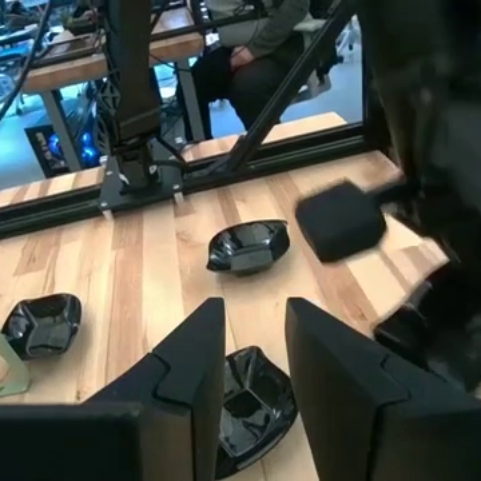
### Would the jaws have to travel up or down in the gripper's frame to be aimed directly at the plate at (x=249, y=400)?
Down.

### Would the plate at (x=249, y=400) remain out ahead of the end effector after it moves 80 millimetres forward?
Yes.

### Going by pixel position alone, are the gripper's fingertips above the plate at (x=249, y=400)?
Yes.

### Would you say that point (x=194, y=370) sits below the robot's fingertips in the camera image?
Yes.

